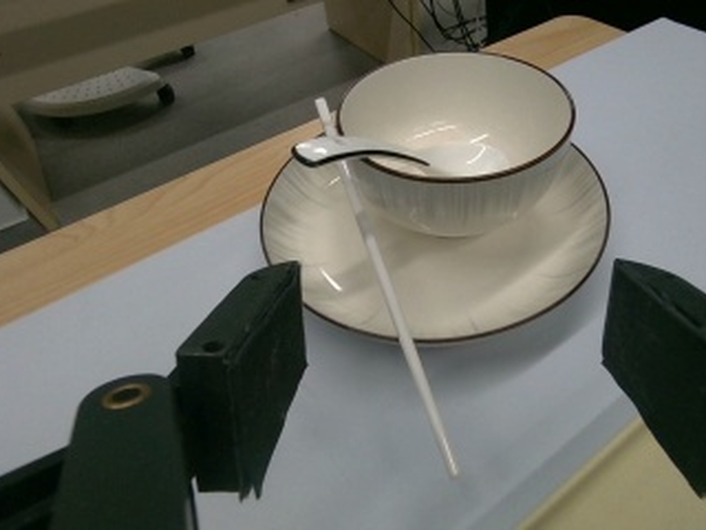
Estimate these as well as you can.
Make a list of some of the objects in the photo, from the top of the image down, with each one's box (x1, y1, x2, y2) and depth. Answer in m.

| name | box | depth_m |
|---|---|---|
| white bowl | [338, 53, 576, 236] | 0.263 |
| white spoon | [293, 135, 510, 177] | 0.267 |
| white plate | [260, 148, 609, 342] | 0.240 |

